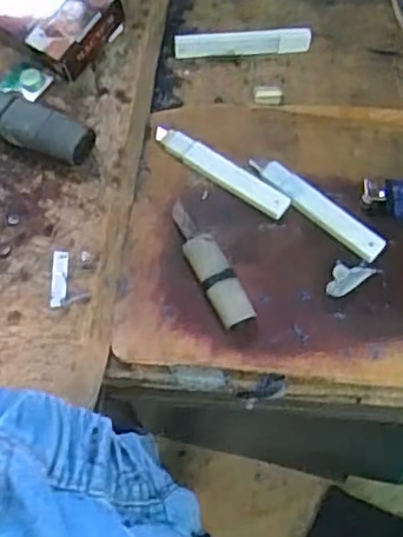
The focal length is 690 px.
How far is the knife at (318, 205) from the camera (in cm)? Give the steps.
Opposite edges: (251, 160), (379, 256)
Real size across the view ≈ 9.5 cm
Size in the image = √((379 - 251)² + (256 - 160)²) = 160 px
Distance from the camera = focal length × real size / size in the image = 690 × 9.5 / 160 = 41.0 cm
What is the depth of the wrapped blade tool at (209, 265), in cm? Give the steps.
Opposite edges: (176, 201), (241, 323)
Real size across the view ≈ 7.7 cm
Size in the image = √((241 - 176)² + (323 - 201)²) = 138 px
Distance from the camera = focal length × real size / size in the image = 690 × 7.7 / 138 = 38.5 cm
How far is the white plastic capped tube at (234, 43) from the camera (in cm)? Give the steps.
Opposite edges: (174, 47), (312, 39)
Real size across the view ≈ 9.4 cm
Size in the image = √((312 - 174)² + (47 - 39)²) = 138 px
Distance from the camera = focal length × real size / size in the image = 690 × 9.4 / 138 = 47.0 cm
